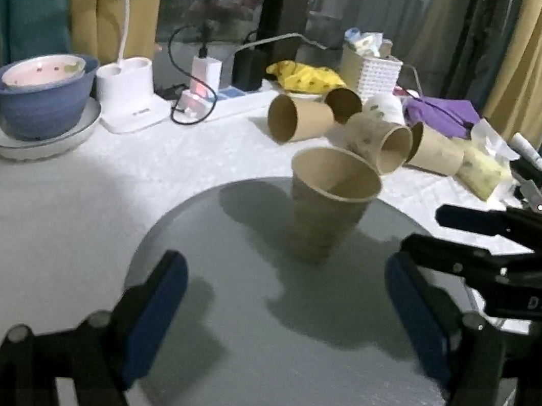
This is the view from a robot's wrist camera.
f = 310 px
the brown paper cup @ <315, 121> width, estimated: 6 centimetres
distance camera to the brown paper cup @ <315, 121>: 43 centimetres
